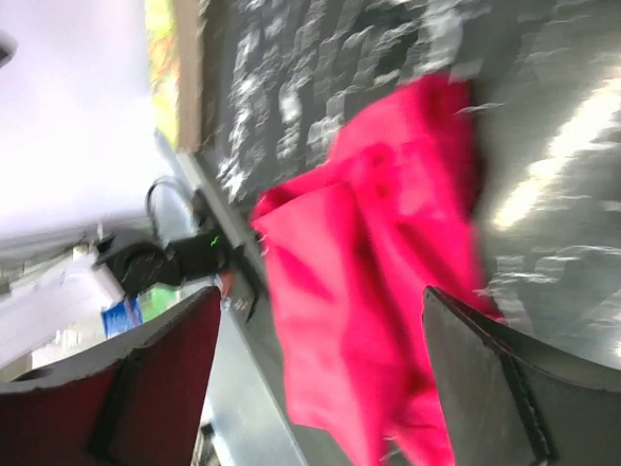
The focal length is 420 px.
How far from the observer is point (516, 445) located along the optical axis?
0.246 feet

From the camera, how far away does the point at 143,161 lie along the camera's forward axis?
30.97 inches

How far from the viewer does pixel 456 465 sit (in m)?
0.110

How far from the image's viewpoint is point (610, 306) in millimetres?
178

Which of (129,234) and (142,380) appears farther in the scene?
(129,234)

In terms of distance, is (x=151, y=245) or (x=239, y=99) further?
(x=151, y=245)

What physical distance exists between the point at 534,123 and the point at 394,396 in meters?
0.175

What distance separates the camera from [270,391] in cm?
53.5

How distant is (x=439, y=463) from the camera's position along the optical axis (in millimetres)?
252

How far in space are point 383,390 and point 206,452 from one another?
82.7 centimetres

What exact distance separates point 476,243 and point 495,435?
161mm

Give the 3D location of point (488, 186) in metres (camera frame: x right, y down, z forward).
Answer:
(0.095, -0.025, 0.218)

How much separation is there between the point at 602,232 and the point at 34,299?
0.507m

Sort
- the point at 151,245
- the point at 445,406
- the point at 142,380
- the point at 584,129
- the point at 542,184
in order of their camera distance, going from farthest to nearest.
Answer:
the point at 151,245, the point at 542,184, the point at 584,129, the point at 445,406, the point at 142,380

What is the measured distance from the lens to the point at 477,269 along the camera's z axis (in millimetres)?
234

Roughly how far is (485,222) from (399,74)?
0.344 ft

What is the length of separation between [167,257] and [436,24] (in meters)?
0.397

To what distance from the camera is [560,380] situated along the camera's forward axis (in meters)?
0.063

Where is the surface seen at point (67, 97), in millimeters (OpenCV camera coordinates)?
(-368, -204, 635)

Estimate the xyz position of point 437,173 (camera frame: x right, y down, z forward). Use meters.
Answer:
(0.066, -0.031, 0.215)

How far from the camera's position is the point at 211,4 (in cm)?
45.3

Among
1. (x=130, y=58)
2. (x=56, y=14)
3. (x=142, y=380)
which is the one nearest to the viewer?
(x=142, y=380)

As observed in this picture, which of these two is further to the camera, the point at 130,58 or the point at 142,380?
the point at 130,58
